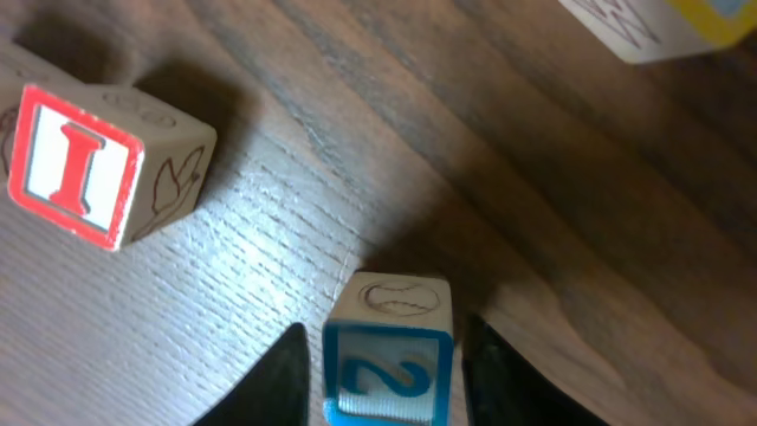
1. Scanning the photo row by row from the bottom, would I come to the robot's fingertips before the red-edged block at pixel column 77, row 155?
Yep.
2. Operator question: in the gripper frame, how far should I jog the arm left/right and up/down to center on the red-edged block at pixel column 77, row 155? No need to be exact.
Left by 0.07 m, up by 0.05 m.
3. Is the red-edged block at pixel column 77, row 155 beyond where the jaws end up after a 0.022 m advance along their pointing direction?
Nope.
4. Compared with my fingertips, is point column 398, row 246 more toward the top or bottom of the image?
Top.
